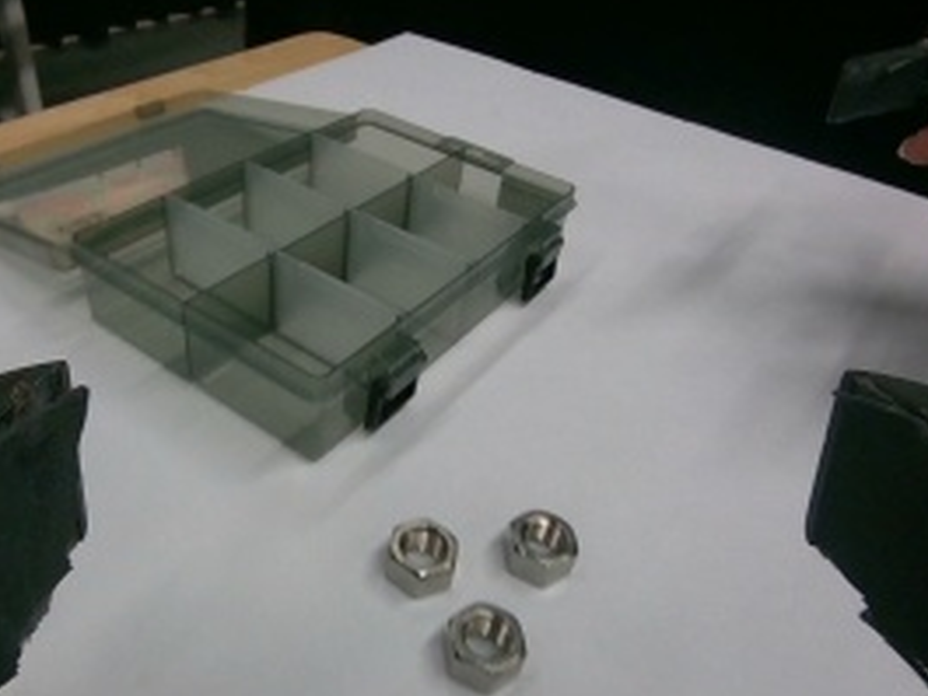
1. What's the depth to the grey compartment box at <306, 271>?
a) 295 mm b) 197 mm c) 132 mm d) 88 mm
a
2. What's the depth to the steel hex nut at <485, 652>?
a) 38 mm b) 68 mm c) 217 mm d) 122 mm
c
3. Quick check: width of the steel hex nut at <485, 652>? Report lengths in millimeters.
22 mm
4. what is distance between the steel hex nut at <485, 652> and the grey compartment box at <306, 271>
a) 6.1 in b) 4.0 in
a
